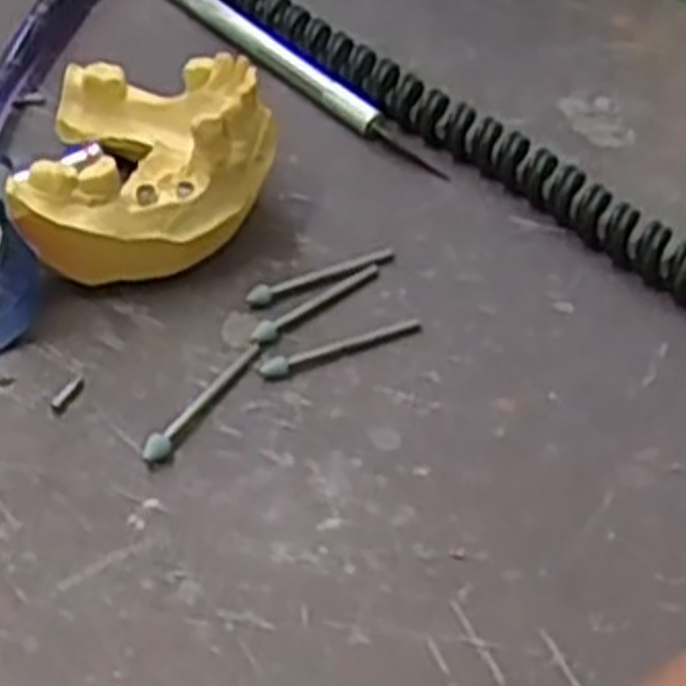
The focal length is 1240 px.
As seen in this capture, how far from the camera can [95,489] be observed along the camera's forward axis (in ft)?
0.82

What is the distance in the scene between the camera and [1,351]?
0.894 ft

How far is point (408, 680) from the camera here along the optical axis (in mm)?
228

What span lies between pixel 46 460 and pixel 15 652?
1.73 inches

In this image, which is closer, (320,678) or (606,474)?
(320,678)

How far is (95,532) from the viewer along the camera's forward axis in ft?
0.79

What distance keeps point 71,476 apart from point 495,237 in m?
0.13

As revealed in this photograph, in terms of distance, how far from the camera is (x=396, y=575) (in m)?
0.24

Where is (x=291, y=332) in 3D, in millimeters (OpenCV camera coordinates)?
(-12, -2, 287)

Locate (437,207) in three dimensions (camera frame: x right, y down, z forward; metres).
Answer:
(0.025, -0.036, 0.331)

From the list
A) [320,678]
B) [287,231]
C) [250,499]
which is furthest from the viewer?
[287,231]

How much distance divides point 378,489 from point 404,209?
9.5 cm

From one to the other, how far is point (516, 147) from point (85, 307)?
0.12 m

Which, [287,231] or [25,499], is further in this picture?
[287,231]

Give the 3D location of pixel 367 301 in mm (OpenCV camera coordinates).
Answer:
(6, -10, 299)

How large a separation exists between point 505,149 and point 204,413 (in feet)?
0.39

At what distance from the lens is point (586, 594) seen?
0.25m

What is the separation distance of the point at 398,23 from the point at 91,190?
0.525ft

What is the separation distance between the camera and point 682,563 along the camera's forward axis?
25.3 centimetres

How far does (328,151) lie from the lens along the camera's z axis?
0.34 metres

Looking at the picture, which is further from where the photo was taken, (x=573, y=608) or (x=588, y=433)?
(x=588, y=433)

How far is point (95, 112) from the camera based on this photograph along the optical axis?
0.32 metres

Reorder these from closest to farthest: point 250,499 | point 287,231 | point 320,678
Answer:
point 320,678 → point 250,499 → point 287,231
